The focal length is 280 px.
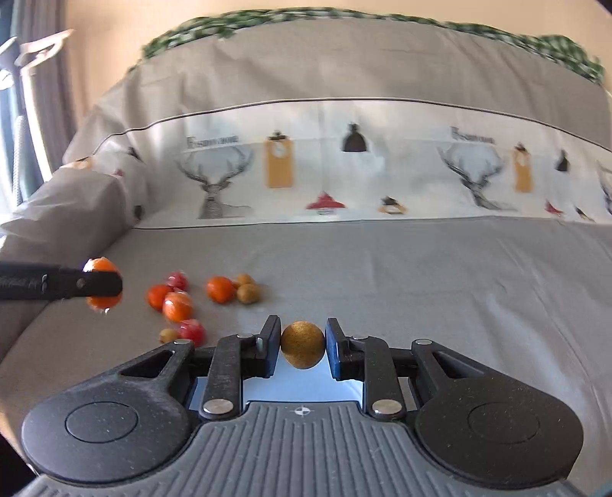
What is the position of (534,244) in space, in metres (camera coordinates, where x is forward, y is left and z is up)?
(0.423, -0.449, 0.023)

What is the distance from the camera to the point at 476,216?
51.5cm

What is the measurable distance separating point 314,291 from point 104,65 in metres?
1.050

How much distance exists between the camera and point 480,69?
19.08 inches

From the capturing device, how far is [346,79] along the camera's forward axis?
0.538 metres

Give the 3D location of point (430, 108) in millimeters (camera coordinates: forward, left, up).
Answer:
(539, -287, 334)

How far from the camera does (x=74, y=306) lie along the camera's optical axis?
0.359 metres

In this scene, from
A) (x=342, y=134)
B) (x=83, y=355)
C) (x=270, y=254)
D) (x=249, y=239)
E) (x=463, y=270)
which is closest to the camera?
(x=83, y=355)

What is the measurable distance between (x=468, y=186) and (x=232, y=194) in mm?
555

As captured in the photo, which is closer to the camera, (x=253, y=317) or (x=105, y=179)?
(x=253, y=317)

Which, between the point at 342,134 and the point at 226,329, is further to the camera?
the point at 342,134

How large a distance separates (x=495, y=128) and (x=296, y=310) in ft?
2.068

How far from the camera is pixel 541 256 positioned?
15.34 inches

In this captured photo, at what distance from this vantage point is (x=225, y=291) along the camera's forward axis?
37.3 centimetres

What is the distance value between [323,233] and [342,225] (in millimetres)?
44

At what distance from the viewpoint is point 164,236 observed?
21.39 inches

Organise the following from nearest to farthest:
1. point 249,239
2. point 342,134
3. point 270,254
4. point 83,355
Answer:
1. point 83,355
2. point 270,254
3. point 249,239
4. point 342,134

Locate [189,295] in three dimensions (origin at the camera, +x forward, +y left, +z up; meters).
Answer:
(0.390, 0.165, -0.057)

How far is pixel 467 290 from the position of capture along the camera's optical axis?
0.352 metres

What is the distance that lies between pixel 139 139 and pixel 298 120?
404 mm

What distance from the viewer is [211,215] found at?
0.600 m

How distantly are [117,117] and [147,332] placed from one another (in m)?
0.603

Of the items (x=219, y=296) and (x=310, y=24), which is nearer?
(x=219, y=296)
